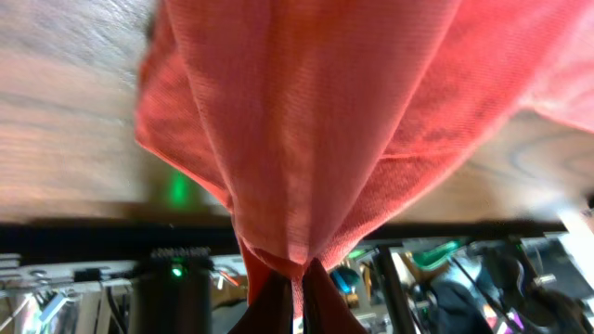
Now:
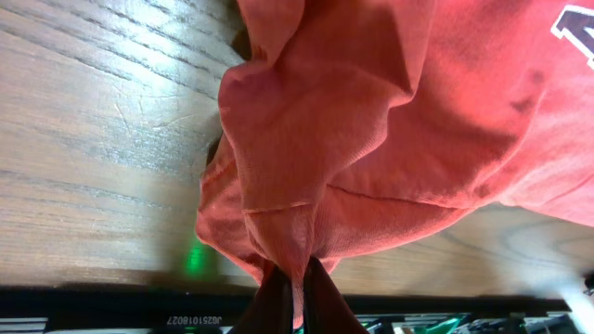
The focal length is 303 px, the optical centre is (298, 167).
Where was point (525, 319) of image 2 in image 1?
[522, 239]
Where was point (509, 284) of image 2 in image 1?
[509, 207]
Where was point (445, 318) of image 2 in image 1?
[444, 242]
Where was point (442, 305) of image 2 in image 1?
[441, 231]
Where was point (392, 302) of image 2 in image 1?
[389, 230]
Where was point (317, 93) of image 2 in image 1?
out of view
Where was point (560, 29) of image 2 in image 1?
out of view
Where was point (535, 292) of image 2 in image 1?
[534, 215]
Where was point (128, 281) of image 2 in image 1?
[102, 214]
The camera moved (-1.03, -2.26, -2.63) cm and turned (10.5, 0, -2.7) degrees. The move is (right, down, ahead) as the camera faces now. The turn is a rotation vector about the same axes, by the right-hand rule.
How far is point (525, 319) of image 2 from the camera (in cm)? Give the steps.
In image 1: (522, 239)
Lens distortion: small
Without the rotation = (522, 239) rotated by (-10.5, 0, 2.7) degrees = (532, 313)
Disparity in x = 532 - 525 = 7 px, too small to triangulate
Depth ≈ 48.9 cm
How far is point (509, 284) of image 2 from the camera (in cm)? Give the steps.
In image 1: (509, 207)
Lens distortion: small
Without the rotation = (509, 207) rotated by (-10.5, 0, 2.7) degrees = (515, 276)
Disparity in y = 276 - 284 = -8 px, too small to triangulate
Depth ≈ 43.1 cm
